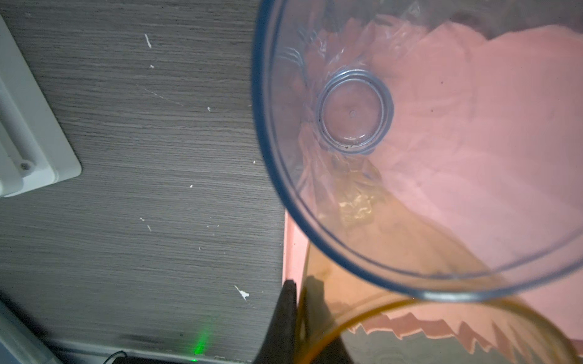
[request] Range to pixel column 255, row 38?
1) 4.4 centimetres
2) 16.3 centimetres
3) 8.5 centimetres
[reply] 2
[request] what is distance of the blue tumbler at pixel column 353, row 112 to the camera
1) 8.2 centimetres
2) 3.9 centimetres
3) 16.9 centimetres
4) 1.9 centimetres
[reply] 3
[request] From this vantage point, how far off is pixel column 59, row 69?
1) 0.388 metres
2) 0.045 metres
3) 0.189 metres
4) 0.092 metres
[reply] 3
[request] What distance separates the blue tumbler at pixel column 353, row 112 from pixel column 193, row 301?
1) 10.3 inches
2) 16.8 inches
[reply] 1
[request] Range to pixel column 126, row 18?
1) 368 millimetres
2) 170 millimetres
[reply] 2
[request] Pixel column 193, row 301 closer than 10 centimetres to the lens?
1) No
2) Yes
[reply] 1
